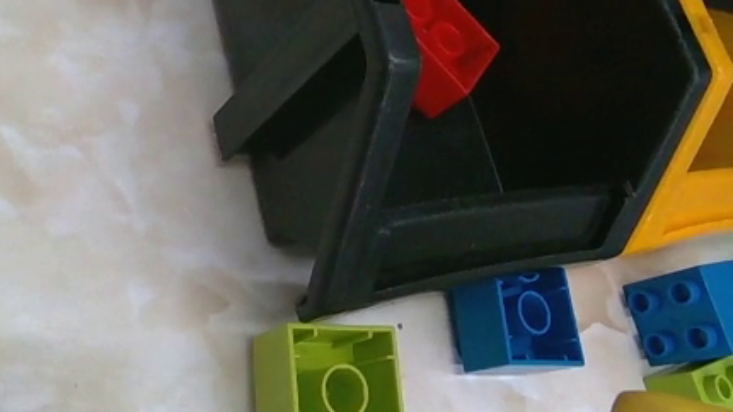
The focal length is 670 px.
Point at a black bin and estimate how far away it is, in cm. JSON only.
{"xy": [539, 172], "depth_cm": 22.9}
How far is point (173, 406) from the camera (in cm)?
16.2
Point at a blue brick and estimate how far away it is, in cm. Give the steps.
Pixel: (701, 312)
Endpoints: (691, 267), (715, 358)
Size in pixels = sqrt((715 - 691)**2 + (358 - 267)**2) = 94 px
True size ~ 3.2 cm
Depth = focal length * true size / size in pixels = 670 * 3.2 / 94 = 22.8 cm
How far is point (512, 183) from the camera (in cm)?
23.7
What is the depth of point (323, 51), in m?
0.149
